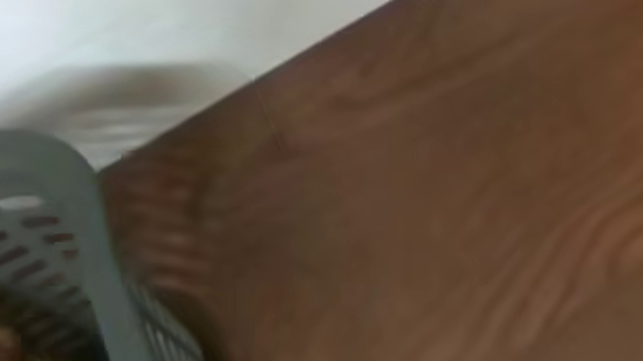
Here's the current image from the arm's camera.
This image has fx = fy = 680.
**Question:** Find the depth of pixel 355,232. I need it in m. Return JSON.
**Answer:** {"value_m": 0.607}

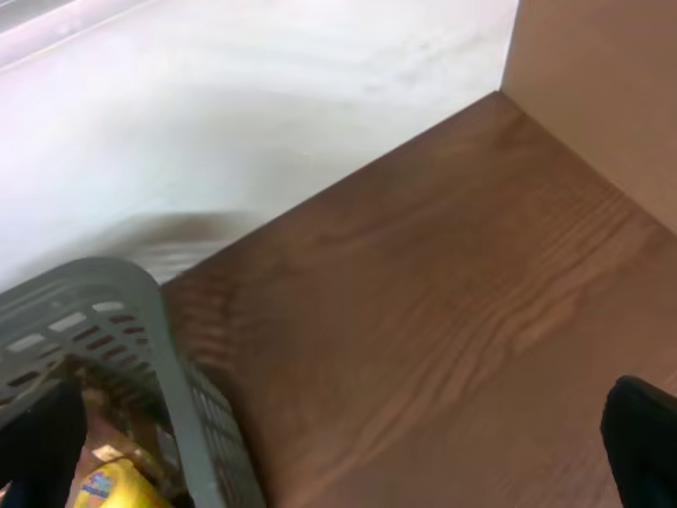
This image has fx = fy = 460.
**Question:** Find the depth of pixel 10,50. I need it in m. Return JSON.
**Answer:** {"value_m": 0.376}

